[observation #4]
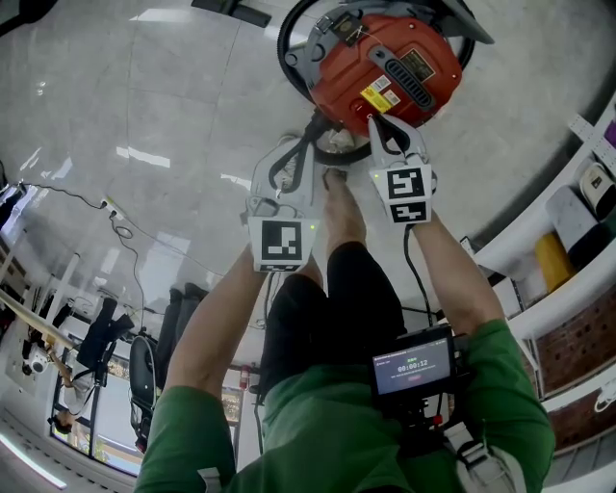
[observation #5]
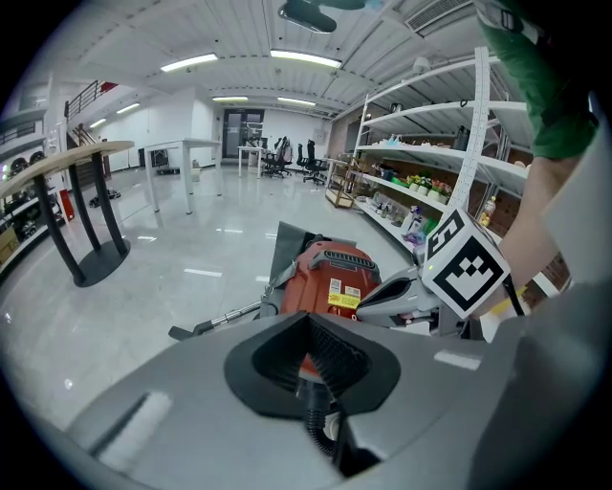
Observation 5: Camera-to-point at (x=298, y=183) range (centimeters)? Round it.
358

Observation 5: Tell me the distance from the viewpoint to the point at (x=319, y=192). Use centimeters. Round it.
297

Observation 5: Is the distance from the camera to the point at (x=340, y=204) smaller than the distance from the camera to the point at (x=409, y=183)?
No.

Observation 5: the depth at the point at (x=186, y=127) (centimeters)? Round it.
284

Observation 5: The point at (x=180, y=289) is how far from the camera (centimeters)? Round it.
61

